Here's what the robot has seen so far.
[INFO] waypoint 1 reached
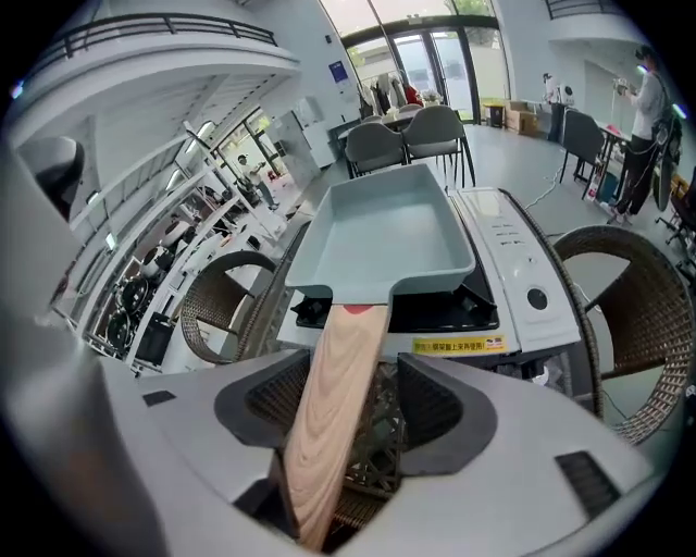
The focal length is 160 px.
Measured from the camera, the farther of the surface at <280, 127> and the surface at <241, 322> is the surface at <280, 127>.
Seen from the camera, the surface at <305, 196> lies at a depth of 9.2 ft.
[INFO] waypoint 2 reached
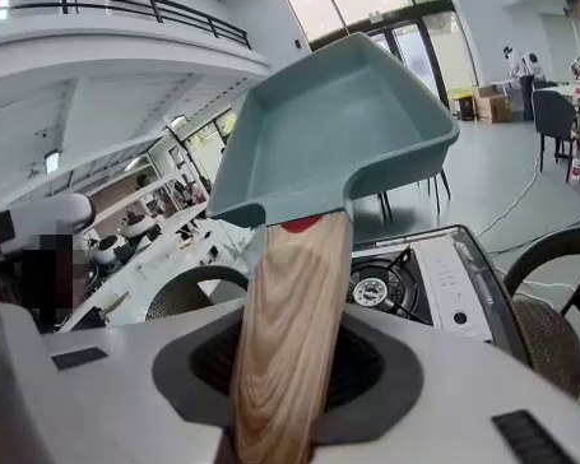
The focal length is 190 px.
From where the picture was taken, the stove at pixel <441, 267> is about 1.1 ft away.
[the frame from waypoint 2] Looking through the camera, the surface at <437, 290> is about 1.0 ft away.
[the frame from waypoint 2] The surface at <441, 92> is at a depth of 9.2 ft.
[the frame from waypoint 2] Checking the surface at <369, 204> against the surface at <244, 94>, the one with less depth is the surface at <369, 204>.
